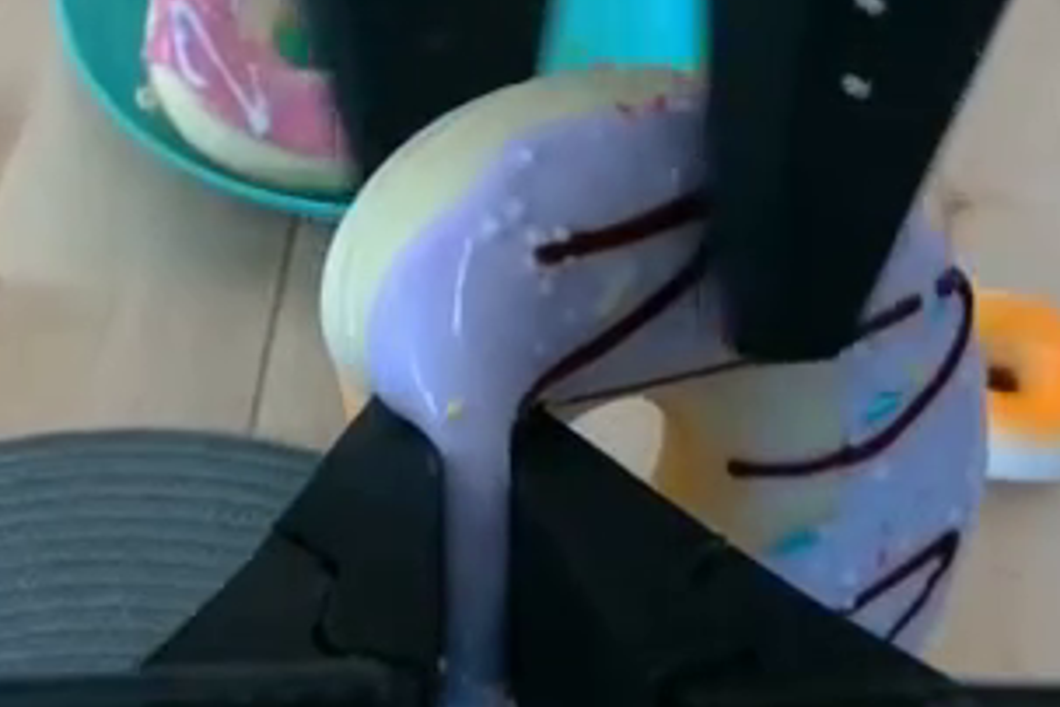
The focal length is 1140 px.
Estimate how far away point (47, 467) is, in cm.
27.3
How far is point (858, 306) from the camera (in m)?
0.09
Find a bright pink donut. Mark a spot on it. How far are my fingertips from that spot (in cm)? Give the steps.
Where the fingertips would meet: at (479, 448), depth ≈ 11.0 cm
Bright pink donut: at (253, 50), depth ≈ 29.2 cm
Ahead = object depth − fingertip depth = 29.2 − 11.0 = 18.2 cm
Right of the fingertips ≈ -4.1 cm
Down from the fingertips ≈ -7.0 cm
Straight-line distance = √(ahead² + right² + down²) = √(18.2² + (-4.1)² + (-7.0)²) = 19.9 cm
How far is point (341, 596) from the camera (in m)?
0.07
